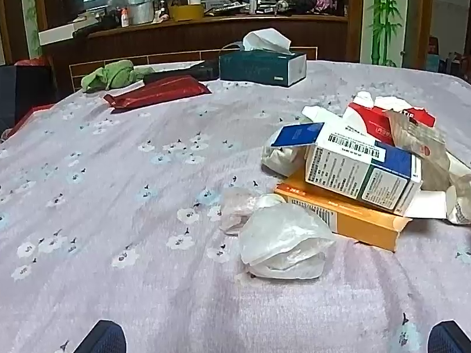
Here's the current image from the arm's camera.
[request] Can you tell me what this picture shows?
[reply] A table covered with a pale flowery cloth holds small boxes, crumpled plastic, a tissue box and a red packet, with a cluttered wooden counter behind it.
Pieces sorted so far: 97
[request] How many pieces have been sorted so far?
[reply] 97 pieces
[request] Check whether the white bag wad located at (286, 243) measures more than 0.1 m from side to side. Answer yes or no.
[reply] no
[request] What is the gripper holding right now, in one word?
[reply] Nothing
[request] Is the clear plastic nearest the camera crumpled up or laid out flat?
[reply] It is crumpled up into a loose ball.
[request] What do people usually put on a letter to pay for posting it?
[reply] A postage stamp
